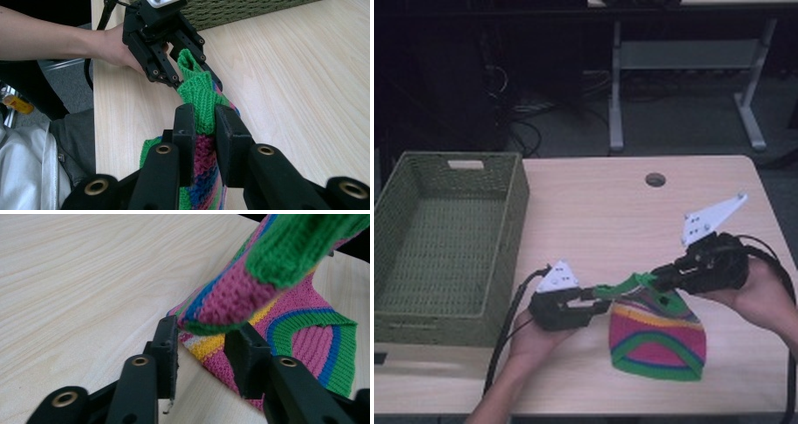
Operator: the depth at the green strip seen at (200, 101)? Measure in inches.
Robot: 3.7
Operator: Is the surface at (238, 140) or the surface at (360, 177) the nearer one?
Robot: surface at (238, 140)
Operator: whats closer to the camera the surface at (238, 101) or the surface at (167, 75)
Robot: surface at (167, 75)
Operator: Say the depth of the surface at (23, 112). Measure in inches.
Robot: 40.8
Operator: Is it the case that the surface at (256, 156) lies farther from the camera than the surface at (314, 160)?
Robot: No
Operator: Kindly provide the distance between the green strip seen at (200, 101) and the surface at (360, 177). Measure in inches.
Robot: 9.8
